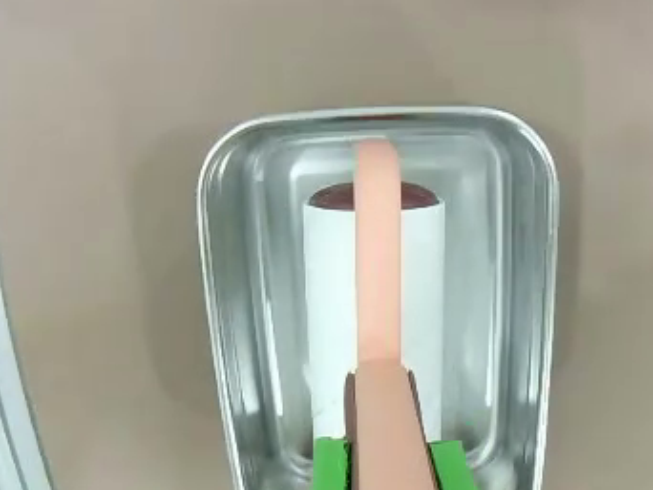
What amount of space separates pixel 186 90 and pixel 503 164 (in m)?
0.137

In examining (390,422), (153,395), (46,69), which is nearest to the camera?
(390,422)

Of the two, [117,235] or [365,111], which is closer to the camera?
[365,111]

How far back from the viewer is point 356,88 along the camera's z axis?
0.937ft

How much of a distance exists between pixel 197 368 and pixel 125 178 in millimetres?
95

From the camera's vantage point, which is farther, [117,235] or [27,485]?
[27,485]

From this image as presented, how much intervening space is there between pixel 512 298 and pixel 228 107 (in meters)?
0.144

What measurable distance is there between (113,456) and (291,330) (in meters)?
0.121

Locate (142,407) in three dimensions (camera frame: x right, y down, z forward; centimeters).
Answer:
(-9.2, 7.8, 32.9)

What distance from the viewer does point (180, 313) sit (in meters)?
0.315

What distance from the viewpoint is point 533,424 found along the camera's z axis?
0.850 feet

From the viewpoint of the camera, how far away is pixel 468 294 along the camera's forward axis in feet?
0.975

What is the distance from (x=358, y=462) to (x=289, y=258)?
17.8cm

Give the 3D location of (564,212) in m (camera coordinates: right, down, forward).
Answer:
(0.104, -0.015, 0.293)

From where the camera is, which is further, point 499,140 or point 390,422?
point 499,140

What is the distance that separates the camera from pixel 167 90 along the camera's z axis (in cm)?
29.1

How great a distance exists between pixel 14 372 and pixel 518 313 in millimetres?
396

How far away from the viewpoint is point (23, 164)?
0.992 ft

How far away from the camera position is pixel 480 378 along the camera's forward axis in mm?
299

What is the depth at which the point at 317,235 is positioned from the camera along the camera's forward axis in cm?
19.6

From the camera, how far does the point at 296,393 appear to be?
0.317 meters

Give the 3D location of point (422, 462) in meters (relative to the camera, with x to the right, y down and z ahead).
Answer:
(0.018, 0.042, 0.128)

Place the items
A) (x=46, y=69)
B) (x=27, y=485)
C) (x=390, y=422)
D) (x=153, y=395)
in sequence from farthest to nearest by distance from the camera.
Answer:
(x=27, y=485) > (x=153, y=395) > (x=46, y=69) > (x=390, y=422)
